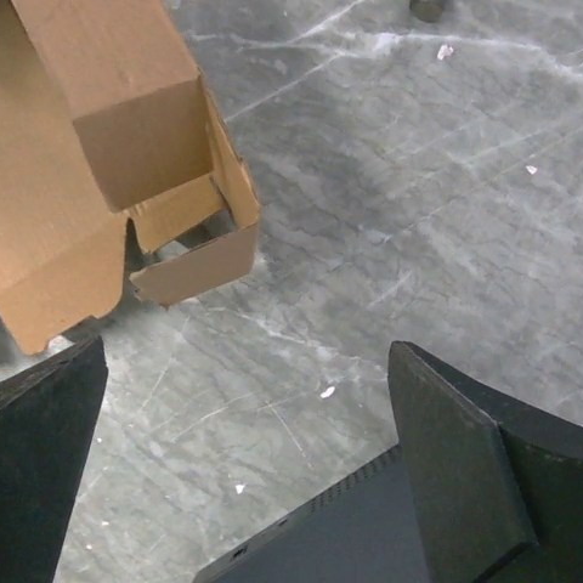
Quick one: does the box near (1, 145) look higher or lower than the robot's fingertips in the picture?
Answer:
higher
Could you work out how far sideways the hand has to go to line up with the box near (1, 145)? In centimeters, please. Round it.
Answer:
left: 14
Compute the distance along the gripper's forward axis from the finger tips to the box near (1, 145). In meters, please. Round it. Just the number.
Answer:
0.17
